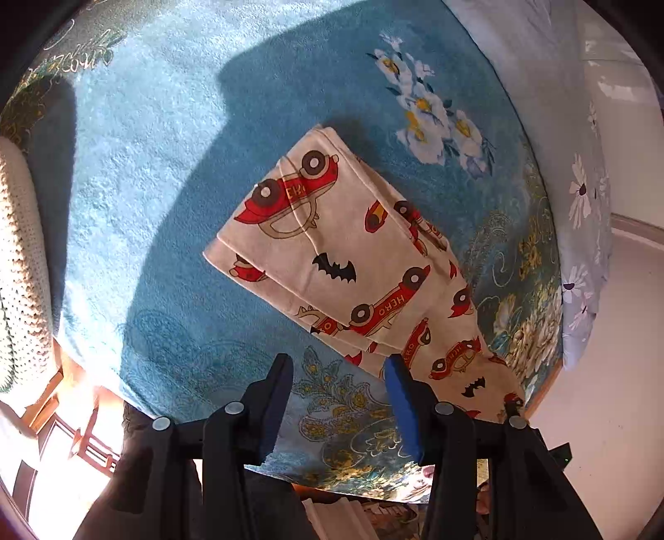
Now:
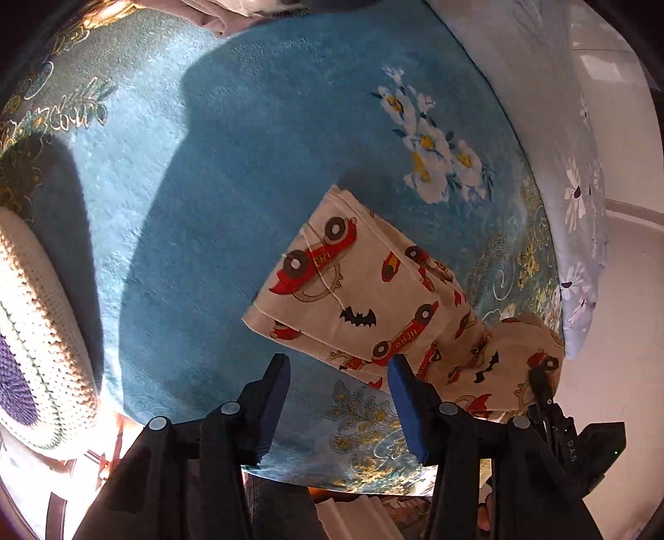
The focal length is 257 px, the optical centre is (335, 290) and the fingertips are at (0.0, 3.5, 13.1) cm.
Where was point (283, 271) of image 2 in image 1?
[252, 200]
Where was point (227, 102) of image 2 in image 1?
[223, 49]
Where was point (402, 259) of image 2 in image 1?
[390, 212]
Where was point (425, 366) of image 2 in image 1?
[413, 346]
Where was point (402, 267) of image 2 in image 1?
[389, 220]
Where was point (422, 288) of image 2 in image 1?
[412, 247]
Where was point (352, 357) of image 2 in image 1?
[325, 317]
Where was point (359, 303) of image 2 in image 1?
[336, 251]
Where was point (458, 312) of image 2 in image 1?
[452, 285]
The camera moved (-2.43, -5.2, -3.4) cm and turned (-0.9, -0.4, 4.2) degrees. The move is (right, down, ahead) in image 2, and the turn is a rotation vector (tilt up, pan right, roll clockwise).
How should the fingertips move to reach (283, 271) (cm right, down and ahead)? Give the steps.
Same point in image 1: (252, 200)
Lens distortion: too large to triangulate
Estimated depth ≈ 21.8 cm
Right of the camera = (x - centre x) · depth / focal length = (283 - 335) · 21.8 / 257 = -4.4 cm
Down from the camera = (y - centre y) · depth / focal length = (271 - 290) · 21.8 / 257 = -1.6 cm
From the fingertips = (right, down, depth) - fingertips = (-4.4, -1.6, 21.8) - (0.0, 3.5, 13.1) = (-4.4, -5.1, 8.7) cm
Between the fingers? no
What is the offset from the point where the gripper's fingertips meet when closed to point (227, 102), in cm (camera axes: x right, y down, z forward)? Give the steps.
Same point in image 1: (223, 49)
Lens distortion: too large to triangulate
Estimated depth ≈ 17.3 cm
Right of the camera ≈ -10.0 cm
Down from the camera ≈ -17.2 cm
From the fingertips = (right, down, depth) - fingertips = (-10.0, -17.2, 17.3) - (0.0, 3.5, 13.1) = (-10.0, -20.7, 4.2) cm
Between the fingers? no
